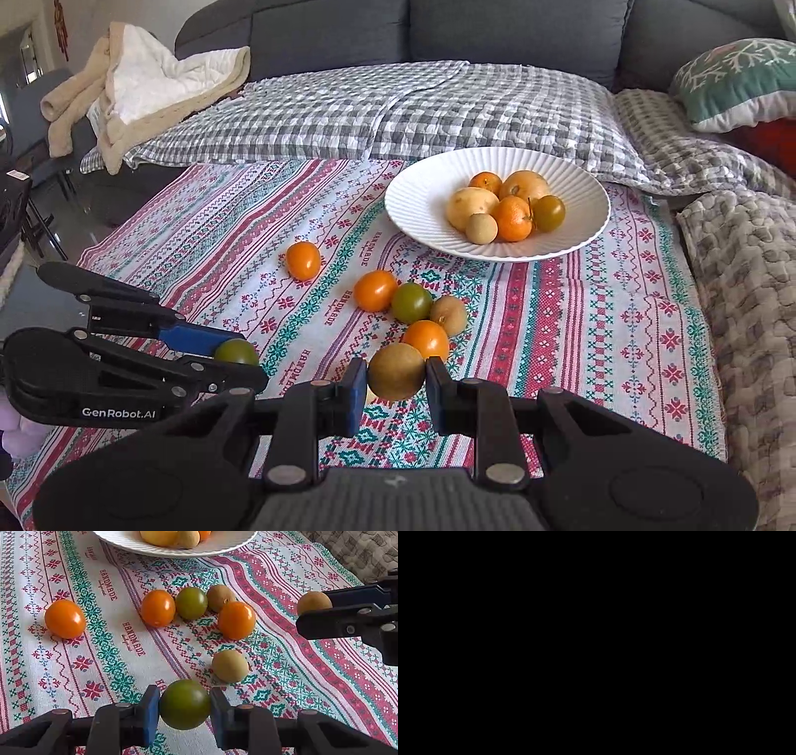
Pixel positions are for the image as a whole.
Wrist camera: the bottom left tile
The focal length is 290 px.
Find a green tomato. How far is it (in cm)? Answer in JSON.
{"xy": [185, 703], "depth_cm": 13.9}
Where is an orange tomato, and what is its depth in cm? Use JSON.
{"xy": [65, 618], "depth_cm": 22.9}
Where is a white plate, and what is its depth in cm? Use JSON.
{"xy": [231, 542], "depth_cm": 31.1}
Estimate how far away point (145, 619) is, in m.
0.251
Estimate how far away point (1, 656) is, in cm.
21.4
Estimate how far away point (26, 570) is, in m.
0.289
